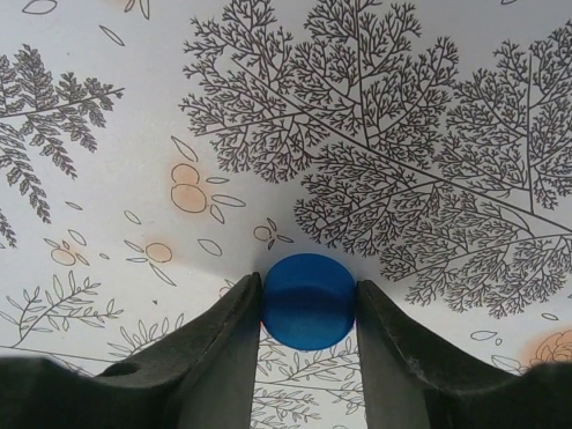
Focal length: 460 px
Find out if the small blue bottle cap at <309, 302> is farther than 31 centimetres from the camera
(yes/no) No.
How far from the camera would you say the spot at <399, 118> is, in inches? 4.7 inches.
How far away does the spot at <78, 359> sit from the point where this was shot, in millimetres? 183 millimetres.
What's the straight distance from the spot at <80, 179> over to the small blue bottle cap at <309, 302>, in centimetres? 7.8 centimetres.
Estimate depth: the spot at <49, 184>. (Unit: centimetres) 14.3 centimetres.
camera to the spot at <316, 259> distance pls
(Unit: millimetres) 141 millimetres.
